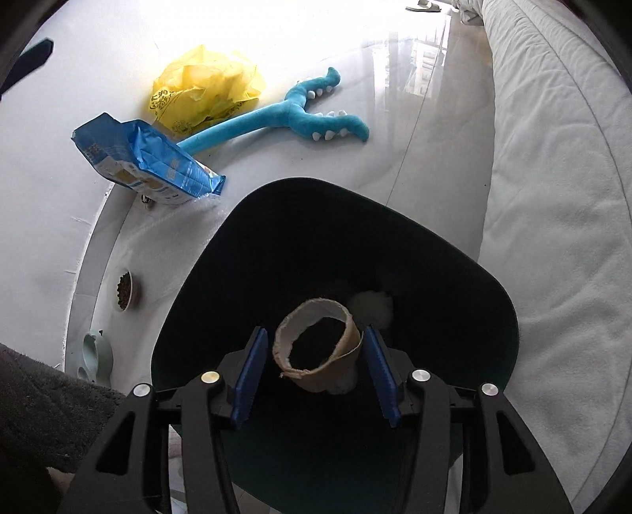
Prompt: Which of these two is further from the camera: the surface at <388, 350>, the surface at <389, 211>?
Response: The surface at <389, 211>

Prompt: Which of these two is further from the camera: the surface at <362, 392>, the surface at <503, 294>?
Response: The surface at <362, 392>

Prompt: Which of these two is further from the camera: the surface at <328, 76>, the surface at <482, 309>?
Response: The surface at <328, 76>

Prompt: How far away does the surface at <142, 246> sit from the point where this was shot?
Response: 53.2 cm

Prompt: Judging from the image, how far is the surface at <328, 76> from the surface at <388, 350>?
Response: 67.2 cm

